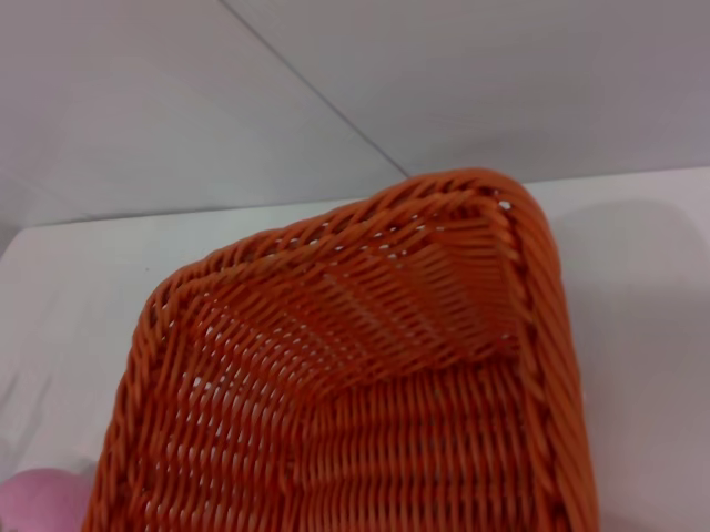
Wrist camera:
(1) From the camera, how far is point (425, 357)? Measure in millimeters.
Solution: approx. 322 millimeters
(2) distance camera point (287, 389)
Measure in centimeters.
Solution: approx. 35.0 centimeters
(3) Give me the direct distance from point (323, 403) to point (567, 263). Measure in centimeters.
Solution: approx. 14.3 centimeters
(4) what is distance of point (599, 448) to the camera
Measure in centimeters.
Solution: approx. 27.2 centimeters
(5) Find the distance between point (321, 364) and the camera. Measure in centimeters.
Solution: approx. 34.6 centimeters
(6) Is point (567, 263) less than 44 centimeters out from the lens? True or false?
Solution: true
